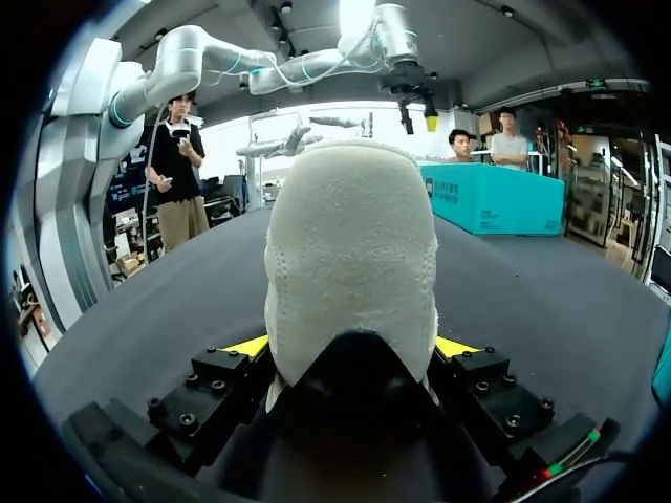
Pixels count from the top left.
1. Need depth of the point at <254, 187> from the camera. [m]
1.94 meters
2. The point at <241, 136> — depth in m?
4.02 meters
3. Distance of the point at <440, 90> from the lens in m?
3.71 meters
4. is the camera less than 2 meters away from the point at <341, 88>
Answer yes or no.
no
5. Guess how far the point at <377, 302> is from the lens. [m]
0.07 meters
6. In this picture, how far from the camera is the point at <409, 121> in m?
0.48 meters
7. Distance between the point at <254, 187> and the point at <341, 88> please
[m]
3.55 meters
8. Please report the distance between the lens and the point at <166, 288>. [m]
0.22 meters
